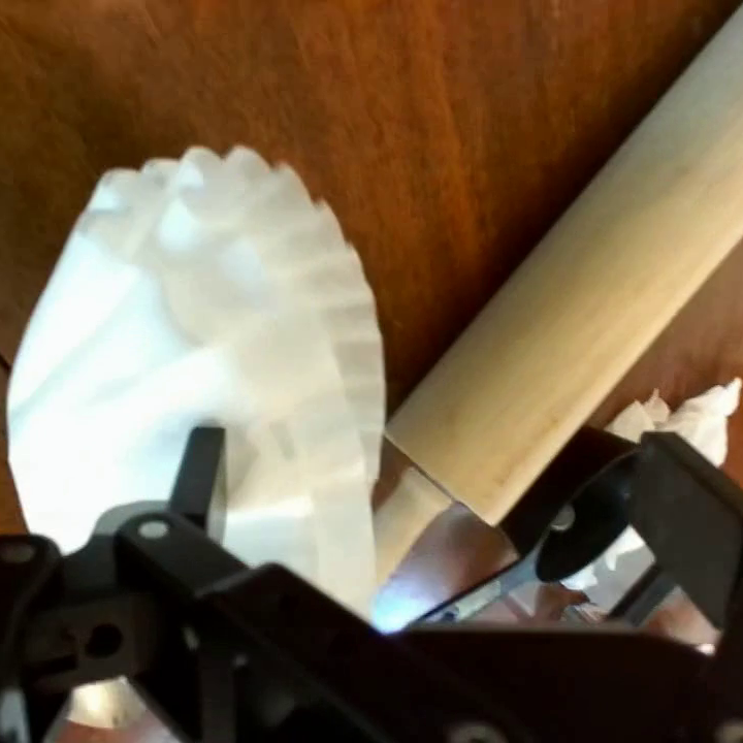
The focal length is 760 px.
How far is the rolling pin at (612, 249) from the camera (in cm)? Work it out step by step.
True size ≈ 5.6 cm
Edge pixels: (567, 210), (680, 308)
Apparent size = √((680 − 567)² + (308 − 210)²) = 150 px
Depth = focal length × true size ÷ apparent size = 760 × 5.6 ÷ 150 = 28.4 cm
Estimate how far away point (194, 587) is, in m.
0.097
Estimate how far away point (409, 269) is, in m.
0.280
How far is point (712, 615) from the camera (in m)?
0.130
